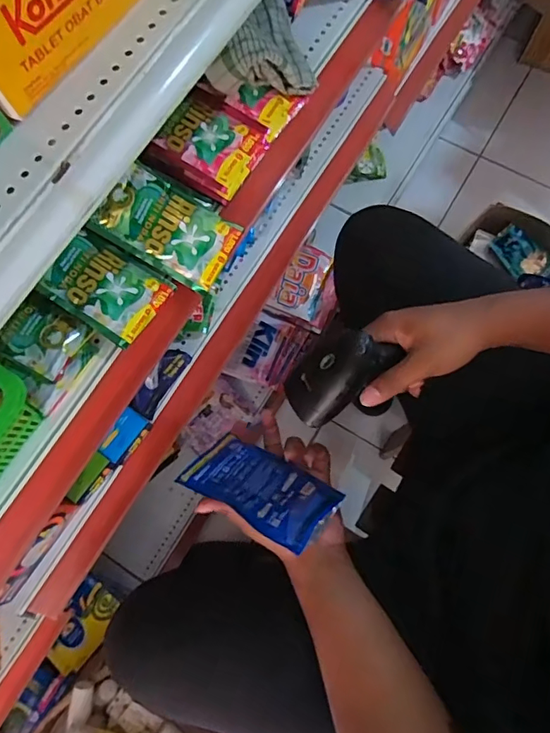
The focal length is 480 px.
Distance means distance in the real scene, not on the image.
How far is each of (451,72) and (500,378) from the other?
3.207 feet

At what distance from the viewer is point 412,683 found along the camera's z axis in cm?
40.1

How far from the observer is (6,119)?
277mm

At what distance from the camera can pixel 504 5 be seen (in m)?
1.161

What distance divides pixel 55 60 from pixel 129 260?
17.5cm

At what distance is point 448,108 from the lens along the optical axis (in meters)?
1.153

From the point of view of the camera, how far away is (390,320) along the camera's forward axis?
0.452m

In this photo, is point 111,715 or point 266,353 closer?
point 111,715

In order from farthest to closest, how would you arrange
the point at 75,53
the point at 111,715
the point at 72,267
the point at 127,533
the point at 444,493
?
the point at 127,533
the point at 111,715
the point at 444,493
the point at 72,267
the point at 75,53

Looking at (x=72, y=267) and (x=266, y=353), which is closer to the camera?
(x=72, y=267)

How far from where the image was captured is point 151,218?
1.409 ft

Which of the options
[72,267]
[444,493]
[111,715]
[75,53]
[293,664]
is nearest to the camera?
[75,53]

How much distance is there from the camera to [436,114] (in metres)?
1.143

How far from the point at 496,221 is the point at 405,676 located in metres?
0.857

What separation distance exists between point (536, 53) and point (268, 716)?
1.501 metres

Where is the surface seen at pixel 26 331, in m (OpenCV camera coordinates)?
(-0.212, -0.030, 0.409)

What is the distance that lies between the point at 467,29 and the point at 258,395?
0.976 metres

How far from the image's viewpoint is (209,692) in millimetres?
500

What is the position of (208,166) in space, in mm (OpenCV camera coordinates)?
(-63, -188, 452)

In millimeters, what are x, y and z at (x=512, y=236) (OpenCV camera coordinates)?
(468, -256, 944)

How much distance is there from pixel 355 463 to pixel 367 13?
77.2 cm

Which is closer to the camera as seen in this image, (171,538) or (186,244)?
(186,244)

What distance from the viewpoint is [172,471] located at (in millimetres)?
948
